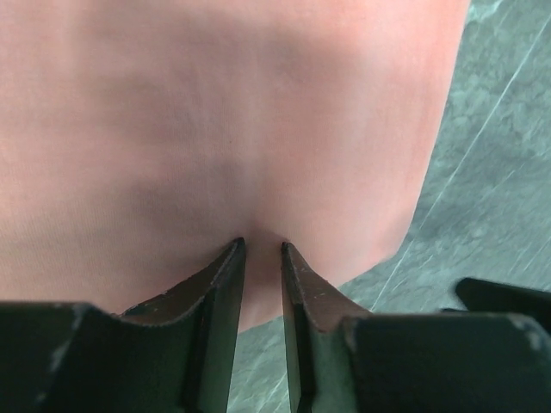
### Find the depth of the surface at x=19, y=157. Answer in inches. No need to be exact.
4 in.

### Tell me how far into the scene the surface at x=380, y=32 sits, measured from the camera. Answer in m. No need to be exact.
0.14 m.

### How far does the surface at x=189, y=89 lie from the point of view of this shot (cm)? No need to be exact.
11 cm.

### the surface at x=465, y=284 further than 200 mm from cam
No.

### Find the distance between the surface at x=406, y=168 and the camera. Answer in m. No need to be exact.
0.19 m.

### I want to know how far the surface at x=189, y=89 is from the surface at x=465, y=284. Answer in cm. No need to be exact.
16 cm.

